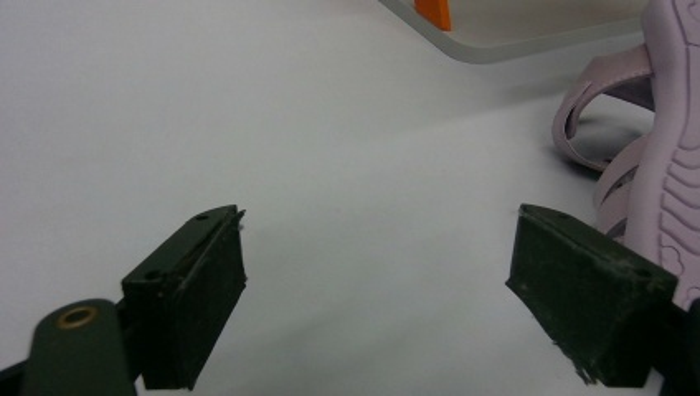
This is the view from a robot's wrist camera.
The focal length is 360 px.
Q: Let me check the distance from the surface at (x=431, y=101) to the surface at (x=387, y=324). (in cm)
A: 14.4 centimeters.
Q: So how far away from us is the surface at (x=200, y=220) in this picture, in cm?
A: 8.3 centimeters.
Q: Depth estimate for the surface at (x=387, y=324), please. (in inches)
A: 4.8 inches.
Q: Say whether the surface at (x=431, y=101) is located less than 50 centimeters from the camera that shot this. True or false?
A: True.
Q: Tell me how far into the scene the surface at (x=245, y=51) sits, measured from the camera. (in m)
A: 0.243 meters.
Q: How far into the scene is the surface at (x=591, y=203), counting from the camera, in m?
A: 0.167 meters.
